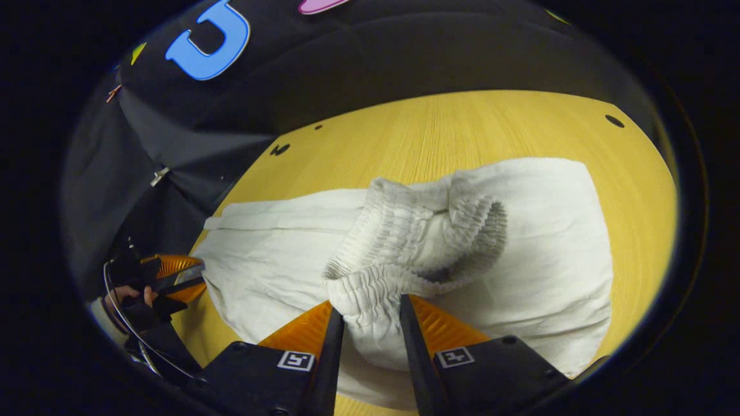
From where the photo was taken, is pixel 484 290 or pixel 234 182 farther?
pixel 234 182

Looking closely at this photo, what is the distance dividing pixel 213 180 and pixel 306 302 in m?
0.850

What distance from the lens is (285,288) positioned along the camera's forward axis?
0.197m

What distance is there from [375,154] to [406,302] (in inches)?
10.98

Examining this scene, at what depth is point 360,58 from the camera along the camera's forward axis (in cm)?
35.4

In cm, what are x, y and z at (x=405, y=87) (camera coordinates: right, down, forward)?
(8.9, -32.9, 41.8)

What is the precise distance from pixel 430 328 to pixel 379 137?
1.191 ft

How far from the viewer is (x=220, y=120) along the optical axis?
0.543 meters

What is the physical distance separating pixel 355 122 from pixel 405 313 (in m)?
0.479

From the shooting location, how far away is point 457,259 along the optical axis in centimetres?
14.6

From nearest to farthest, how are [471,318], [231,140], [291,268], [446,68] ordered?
[471,318] < [291,268] < [446,68] < [231,140]

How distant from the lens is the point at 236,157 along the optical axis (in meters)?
0.703

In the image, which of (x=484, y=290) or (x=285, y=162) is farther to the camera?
(x=285, y=162)

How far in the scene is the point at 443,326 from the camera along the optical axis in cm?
8.7

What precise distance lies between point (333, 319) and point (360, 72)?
0.526 m

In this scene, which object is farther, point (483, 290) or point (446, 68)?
point (446, 68)

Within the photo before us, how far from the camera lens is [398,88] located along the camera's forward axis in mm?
423

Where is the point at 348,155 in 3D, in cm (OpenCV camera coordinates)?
(-3.9, -10.9, 37.0)

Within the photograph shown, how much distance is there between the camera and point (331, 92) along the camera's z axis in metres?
0.463

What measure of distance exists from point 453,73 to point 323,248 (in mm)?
481

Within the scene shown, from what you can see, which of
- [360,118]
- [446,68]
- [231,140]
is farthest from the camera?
[231,140]

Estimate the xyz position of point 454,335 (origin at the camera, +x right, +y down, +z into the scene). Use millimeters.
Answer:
(42, 70, 77)

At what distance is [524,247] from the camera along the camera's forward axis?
0.132 metres
